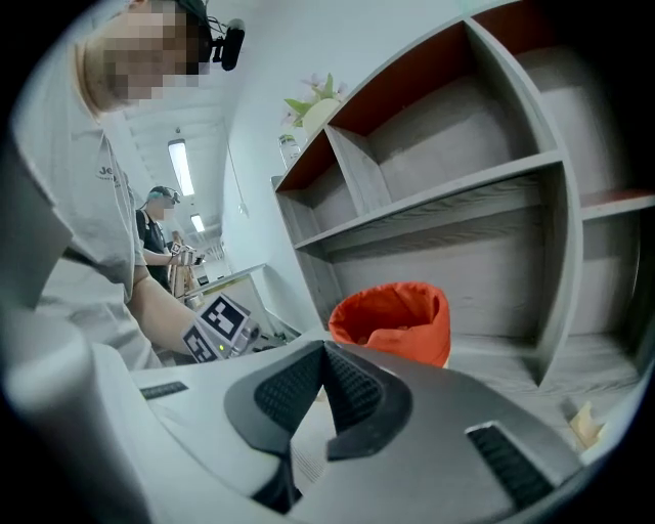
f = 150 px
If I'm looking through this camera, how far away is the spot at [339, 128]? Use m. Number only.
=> 0.268
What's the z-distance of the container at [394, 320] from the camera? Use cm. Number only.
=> 30.6
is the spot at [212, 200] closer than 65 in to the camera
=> No.
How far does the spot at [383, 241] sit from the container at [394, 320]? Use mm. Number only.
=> 207
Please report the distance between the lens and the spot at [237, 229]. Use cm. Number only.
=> 183.1
